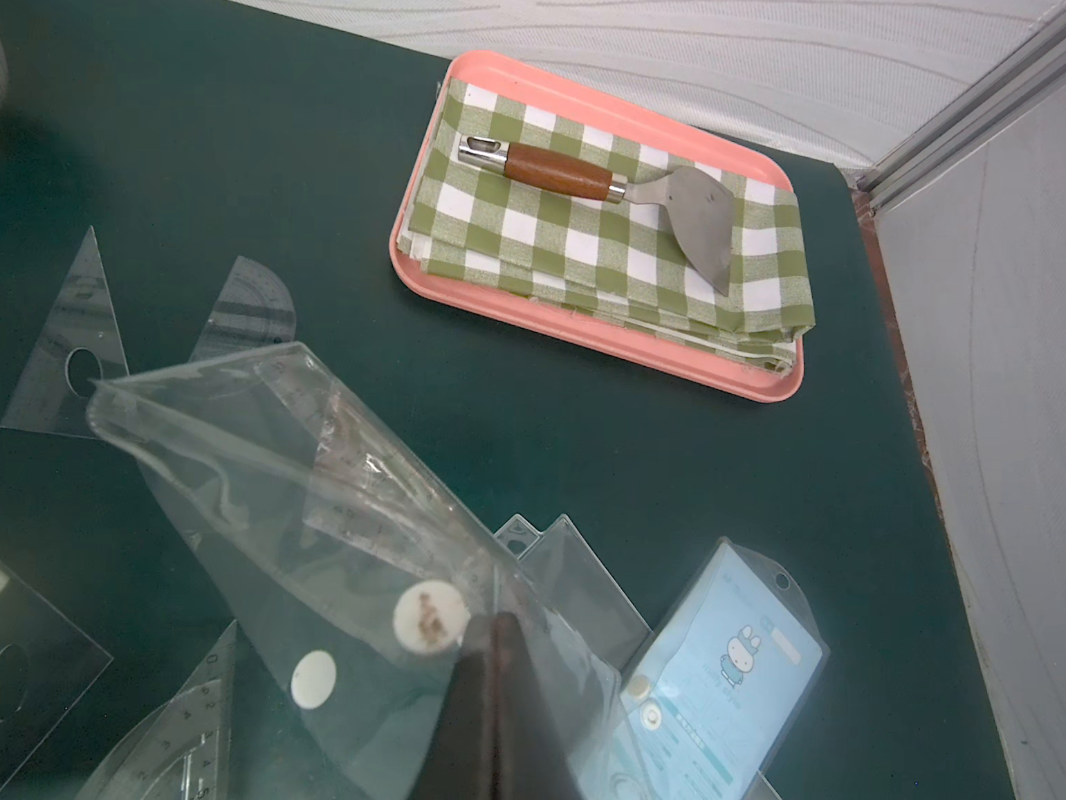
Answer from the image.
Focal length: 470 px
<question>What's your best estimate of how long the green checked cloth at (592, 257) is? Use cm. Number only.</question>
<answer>30.1</answer>
